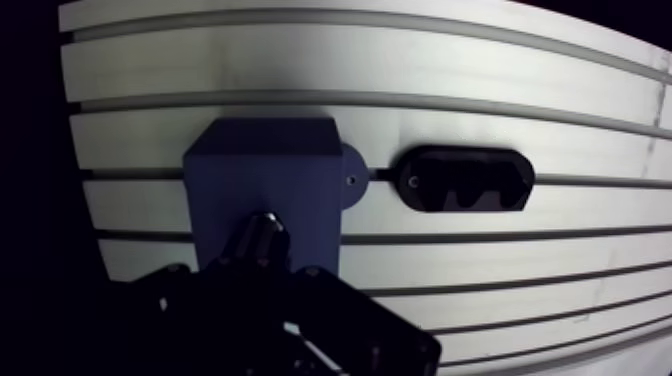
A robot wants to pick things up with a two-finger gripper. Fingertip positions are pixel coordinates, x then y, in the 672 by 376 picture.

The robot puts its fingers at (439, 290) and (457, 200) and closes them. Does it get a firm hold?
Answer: No

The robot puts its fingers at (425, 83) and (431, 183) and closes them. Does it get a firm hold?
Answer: No

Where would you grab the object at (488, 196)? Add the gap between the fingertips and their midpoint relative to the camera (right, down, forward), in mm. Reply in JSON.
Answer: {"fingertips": [[468, 214], [469, 141]], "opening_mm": 54, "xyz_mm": [92, -13, 246]}

